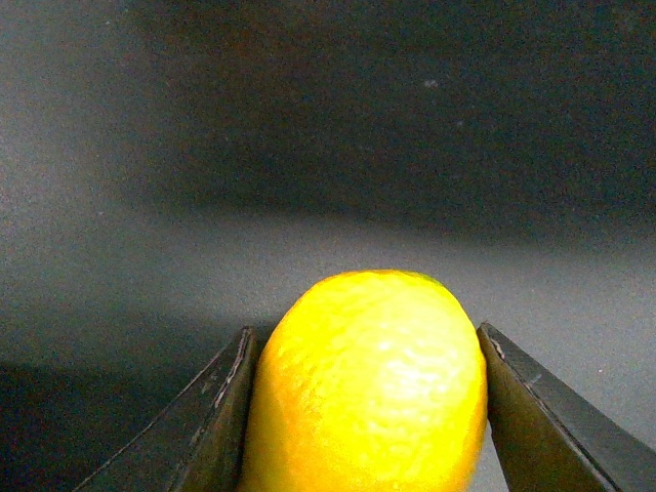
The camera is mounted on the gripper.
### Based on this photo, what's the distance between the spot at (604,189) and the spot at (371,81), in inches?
3.6

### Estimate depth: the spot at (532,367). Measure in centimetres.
8.1

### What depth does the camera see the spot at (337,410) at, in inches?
2.9

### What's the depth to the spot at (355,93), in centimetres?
14.3

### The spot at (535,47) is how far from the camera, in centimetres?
15.4

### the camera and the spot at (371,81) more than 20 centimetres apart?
Nope.

